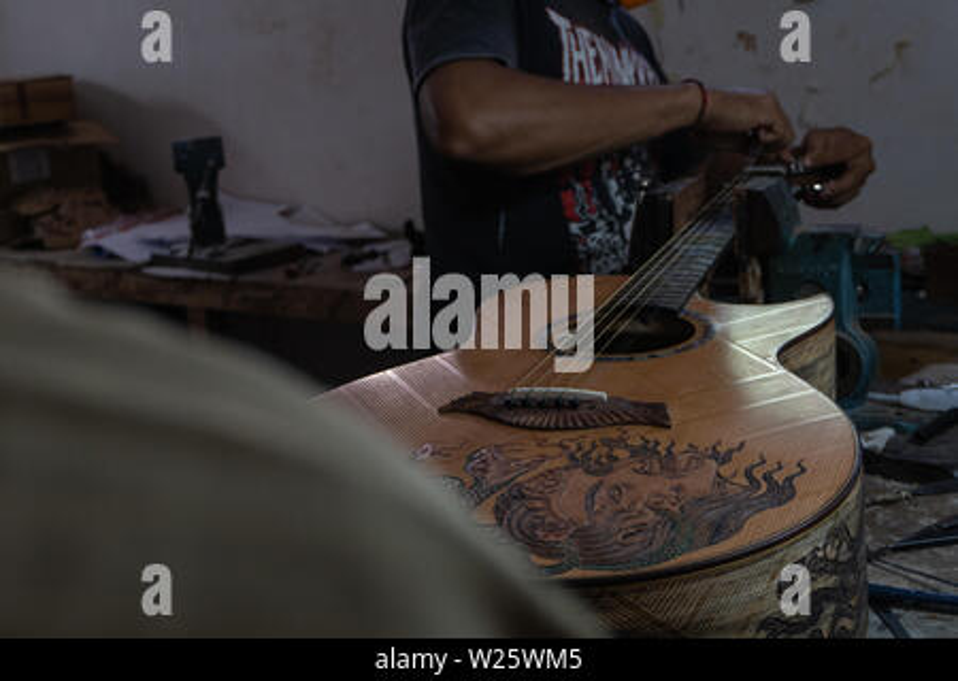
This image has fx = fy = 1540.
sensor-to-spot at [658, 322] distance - 55.8 inches
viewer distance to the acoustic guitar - 43.5 inches
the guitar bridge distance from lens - 46.3 inches
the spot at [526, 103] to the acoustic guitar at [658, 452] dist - 22.5 inches
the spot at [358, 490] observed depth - 23.3 inches
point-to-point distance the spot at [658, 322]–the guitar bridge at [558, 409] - 10.7 inches
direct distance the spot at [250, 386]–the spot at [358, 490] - 2.3 inches
